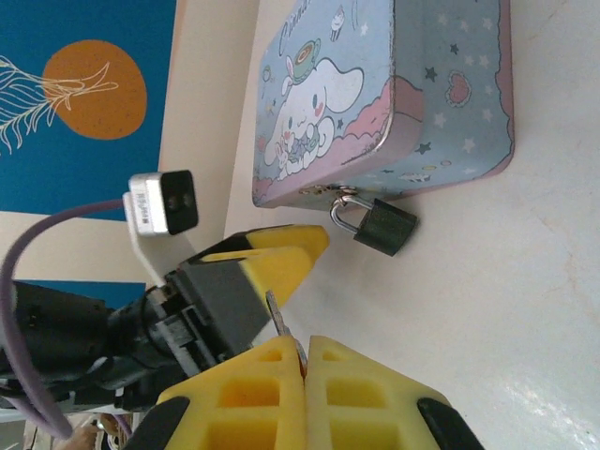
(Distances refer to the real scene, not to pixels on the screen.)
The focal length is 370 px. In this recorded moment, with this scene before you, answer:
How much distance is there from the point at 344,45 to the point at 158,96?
572 millimetres

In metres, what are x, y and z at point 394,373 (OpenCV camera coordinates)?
(0.019, 0.030, 0.073)

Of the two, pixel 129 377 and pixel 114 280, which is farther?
pixel 114 280

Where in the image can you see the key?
(280, 323)

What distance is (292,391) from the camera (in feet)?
0.22

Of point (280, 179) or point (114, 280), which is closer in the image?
point (280, 179)

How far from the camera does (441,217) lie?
0.687 feet

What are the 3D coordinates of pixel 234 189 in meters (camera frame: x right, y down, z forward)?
(-0.110, -0.060, 0.652)

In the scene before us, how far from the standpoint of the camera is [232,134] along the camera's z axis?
0.72m

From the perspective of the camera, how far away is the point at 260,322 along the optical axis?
0.690 ft

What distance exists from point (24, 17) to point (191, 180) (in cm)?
54.8

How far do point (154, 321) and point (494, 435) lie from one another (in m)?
0.21

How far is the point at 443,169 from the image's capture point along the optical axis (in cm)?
17.3

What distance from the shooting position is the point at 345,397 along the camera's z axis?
0.240 feet

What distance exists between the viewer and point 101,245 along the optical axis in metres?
0.68

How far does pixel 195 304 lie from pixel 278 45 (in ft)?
0.62

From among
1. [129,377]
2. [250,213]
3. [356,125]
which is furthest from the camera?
[250,213]

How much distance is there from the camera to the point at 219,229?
762mm
